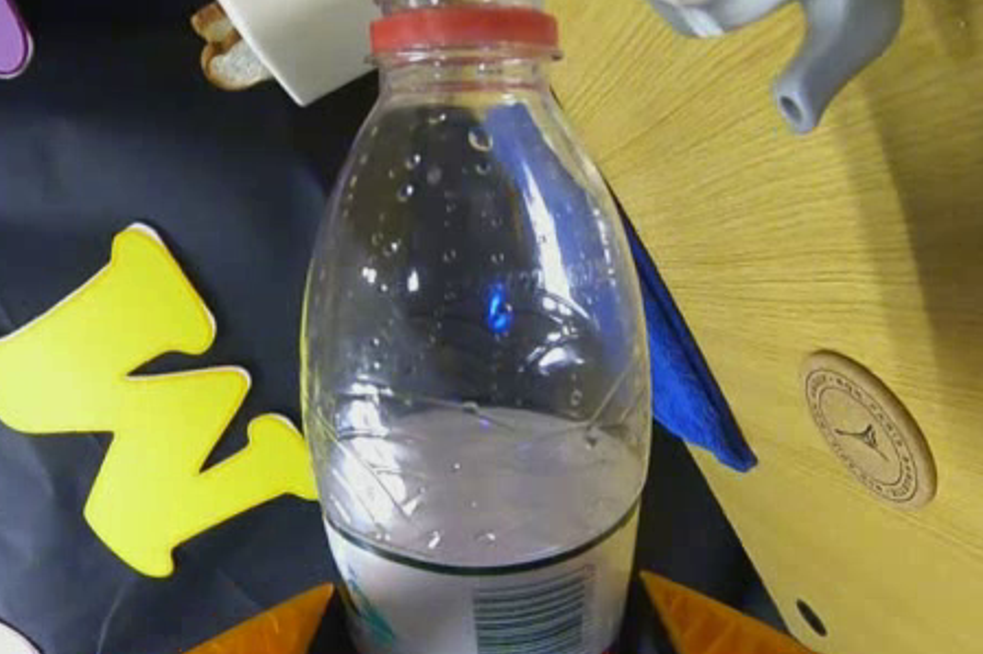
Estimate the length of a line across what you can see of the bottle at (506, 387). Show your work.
Real size ≈ 5.5 cm
Edges: (303, 387), (653, 387)
Size in the image = 653 - 303 = 350 px
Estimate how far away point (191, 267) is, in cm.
56.0
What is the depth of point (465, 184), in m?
0.096
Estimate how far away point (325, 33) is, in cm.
39.9
